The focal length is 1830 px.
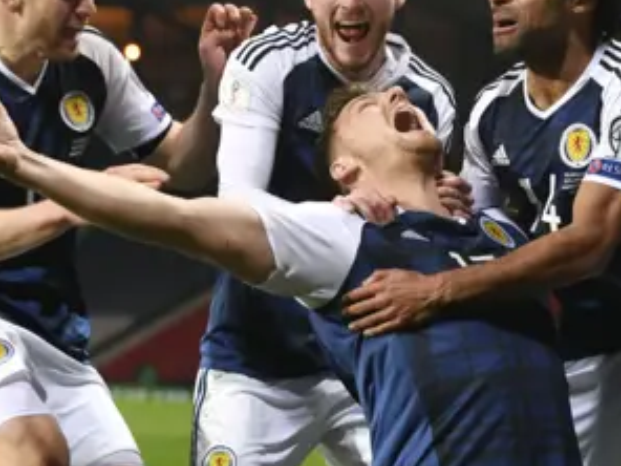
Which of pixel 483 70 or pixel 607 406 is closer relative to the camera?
pixel 607 406

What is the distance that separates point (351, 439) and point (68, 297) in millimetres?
961

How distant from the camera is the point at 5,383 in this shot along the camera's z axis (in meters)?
4.83

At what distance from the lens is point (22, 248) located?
4462 millimetres

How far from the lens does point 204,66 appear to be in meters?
5.61

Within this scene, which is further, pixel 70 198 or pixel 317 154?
pixel 317 154

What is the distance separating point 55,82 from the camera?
526 cm

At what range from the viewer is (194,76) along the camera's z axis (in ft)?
137

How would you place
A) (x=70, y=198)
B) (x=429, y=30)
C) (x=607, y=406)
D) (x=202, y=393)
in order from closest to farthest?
(x=70, y=198)
(x=607, y=406)
(x=202, y=393)
(x=429, y=30)

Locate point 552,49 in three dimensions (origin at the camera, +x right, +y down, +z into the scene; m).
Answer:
(0.62, -0.47, 4.70)

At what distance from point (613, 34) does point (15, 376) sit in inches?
71.6

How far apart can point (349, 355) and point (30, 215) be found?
0.85 meters

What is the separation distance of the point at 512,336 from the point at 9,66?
1.80 metres

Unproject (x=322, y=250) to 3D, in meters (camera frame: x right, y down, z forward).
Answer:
(0.03, 0.04, 4.04)

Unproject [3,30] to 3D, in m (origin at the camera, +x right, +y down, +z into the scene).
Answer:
(-0.85, -0.56, 5.11)

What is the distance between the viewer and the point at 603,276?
15.4 ft

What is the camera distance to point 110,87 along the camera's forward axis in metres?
5.48

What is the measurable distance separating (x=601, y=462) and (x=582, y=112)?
3.00 ft

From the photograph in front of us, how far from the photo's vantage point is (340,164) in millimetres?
4336

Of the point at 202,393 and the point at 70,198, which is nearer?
the point at 70,198

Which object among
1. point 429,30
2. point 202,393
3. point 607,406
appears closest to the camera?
point 607,406

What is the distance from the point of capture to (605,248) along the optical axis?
4274 mm

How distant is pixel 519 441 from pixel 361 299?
0.47 metres
